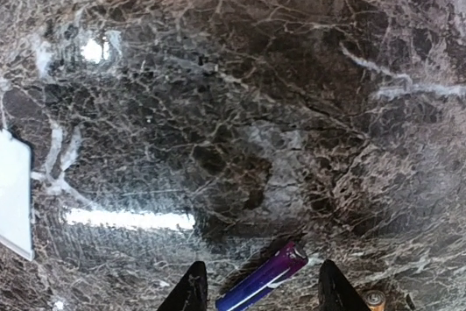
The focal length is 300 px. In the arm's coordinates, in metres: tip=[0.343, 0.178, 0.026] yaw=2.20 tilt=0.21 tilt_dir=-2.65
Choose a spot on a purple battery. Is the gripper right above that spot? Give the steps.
Purple battery: at (263, 278)
Spot straight below the gripper: (262, 266)
Offset right in the picture ~ 0.000 m
Offset up in the picture ~ -0.005 m
Picture right, in the arm's axes = (cos(yaw), sin(yaw)) = (cos(2.20), sin(2.20)) = (-0.589, 0.808)
Picture up, in the arm's axes = (-sin(yaw), cos(yaw)) = (-0.808, -0.589)
Move = offset right * picture right + offset up * picture up = 0.000 * (-0.589, 0.808) + (-0.005) * (-0.808, -0.589) = (0.004, 0.003) m
Goal = tip + move = (0.343, 0.178) + (0.004, 0.003) = (0.347, 0.181) m
Distance to move = sqrt(0.004**2 + 0.003**2) = 0.005 m
Lined up (within 0.02 m)? 0.005 < 0.02, so yes
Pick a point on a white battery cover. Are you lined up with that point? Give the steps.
White battery cover: at (11, 194)
Spot straight below the gripper: (262, 266)
Offset right in the picture ~ -0.110 m
Offset up in the picture ~ 0.021 m
Picture right, in the arm's axes = (cos(yaw), sin(yaw)) = (cos(2.20), sin(2.20)) = (-0.589, 0.808)
Picture up, in the arm's axes = (-sin(yaw), cos(yaw)) = (-0.808, -0.589)
Move = offset right * picture right + offset up * picture up = -0.110 * (-0.589, 0.808) + 0.021 * (-0.808, -0.589) = (0.048, -0.101) m
Goal = tip + move = (0.343, 0.178) + (0.048, -0.101) = (0.391, 0.077) m
Distance to move = sqrt(0.048**2 + (-0.101)**2) = 0.112 m
Lined up (within 0.02 m)? 0.112 >= 0.02, so no
